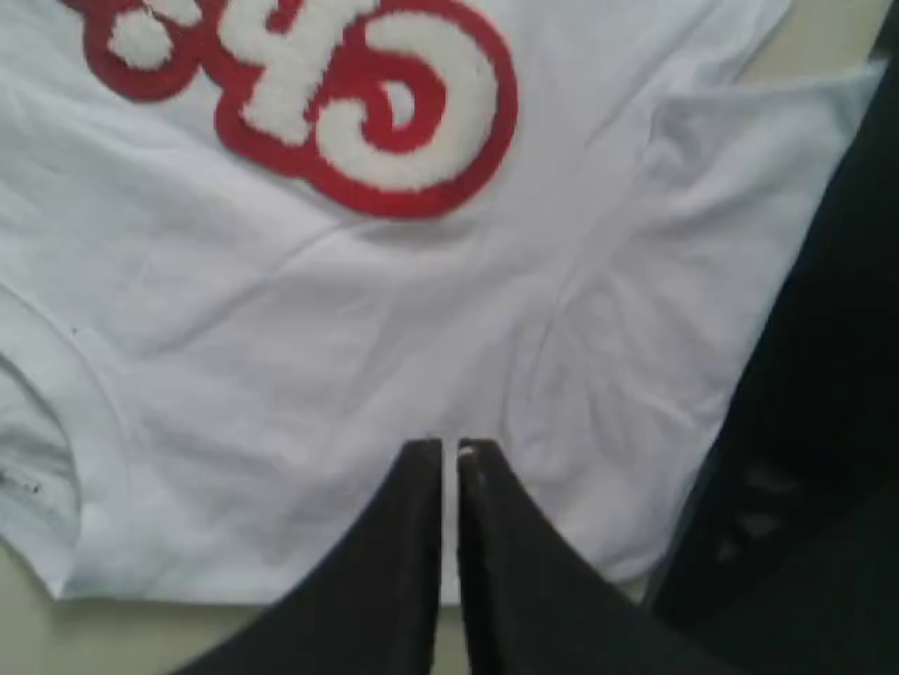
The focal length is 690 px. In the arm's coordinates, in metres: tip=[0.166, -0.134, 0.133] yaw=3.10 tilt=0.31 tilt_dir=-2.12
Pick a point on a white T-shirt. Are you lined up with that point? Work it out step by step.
White T-shirt: pixel (541, 267)
Going straight down, the gripper lands at: (393, 359)
Error right in the picture ≈ 0.058 m
Error up in the picture ≈ 0.033 m
Picture right, in the arm's axes = (cos(yaw), sin(yaw)) = (cos(3.10), sin(3.10)) = (-0.999, 0.042)
Picture up, in the arm's axes = (-sin(yaw), cos(yaw)) = (-0.042, -0.999)
Move = error right × picture right + error up × picture up = 0.058 × (-0.999, 0.042) + 0.033 × (-0.042, -0.999) = (-0.059, -0.031) m
New position = tip + move = (0.166, -0.134) + (-0.059, -0.031) = (0.107, -0.165) m
Distance to move = √((-0.059)² + (-0.031)²) = 0.067 m
Lined up (within 0.02 m)? 0.067 ≥ 0.02, so no
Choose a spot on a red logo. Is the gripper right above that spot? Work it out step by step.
Red logo: pixel (304, 69)
Going straight down, the gripper lands at: (393, 359)
Error right in the picture ≈ -0.030 m
Error up in the picture ≈ 0.105 m
Picture right, in the arm's axes = (cos(yaw), sin(yaw)) = (cos(3.10), sin(3.10)) = (-0.999, 0.042)
Picture up, in the arm's axes = (-sin(yaw), cos(yaw)) = (-0.042, -0.999)
Move = error right × picture right + error up × picture up = -0.030 × (-0.999, 0.042) + 0.105 × (-0.042, -0.999) = (0.026, -0.106) m
New position = tip + move = (0.166, -0.134) + (0.026, -0.106) = (0.192, -0.240) m
Distance to move = √(0.026² + (-0.106)²) = 0.109 m
Lined up (within 0.02 m)? 0.109 ≥ 0.02, so no
